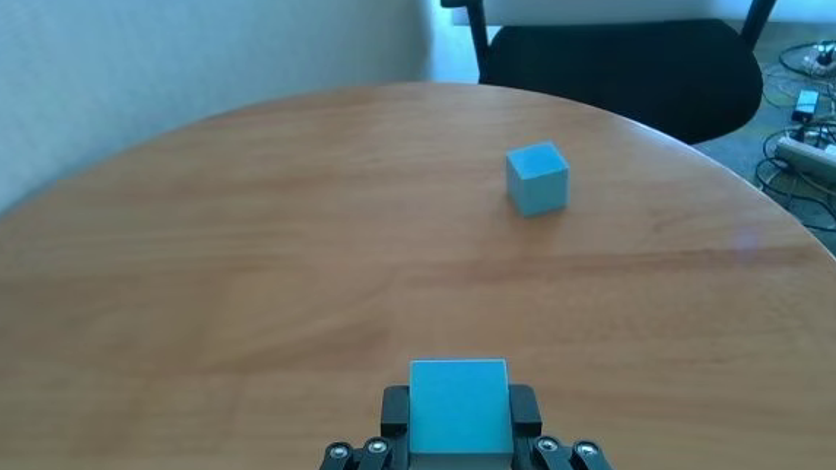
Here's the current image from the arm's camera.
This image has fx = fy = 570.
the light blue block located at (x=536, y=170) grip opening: 3.7 centimetres.
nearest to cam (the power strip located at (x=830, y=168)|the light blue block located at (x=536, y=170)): The light blue block.
